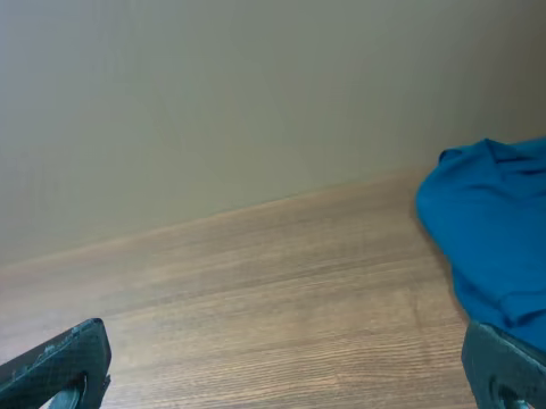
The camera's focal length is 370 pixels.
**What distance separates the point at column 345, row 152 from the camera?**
That's 59 cm.

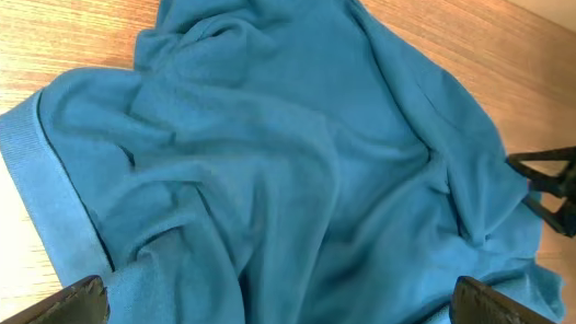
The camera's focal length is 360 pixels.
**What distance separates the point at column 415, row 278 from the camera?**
That's 41 cm.

